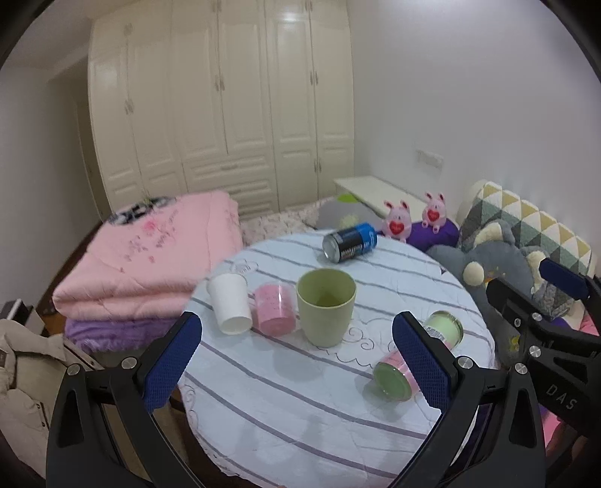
(1) Point to a folded pink quilt. Not visible? Then just say 'not visible'.
Solution: x=150, y=255
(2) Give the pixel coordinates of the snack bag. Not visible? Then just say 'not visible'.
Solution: not visible
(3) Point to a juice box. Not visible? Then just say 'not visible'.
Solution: not visible
(4) Tell me the distance from the viewpoint to the round table at x=285, y=405. Not visible? Then just say 'not visible'.
Solution: 24.0cm
(5) Where in the image can you see a white paper cup? Not visible? Then just say 'not visible'.
Solution: x=229, y=304
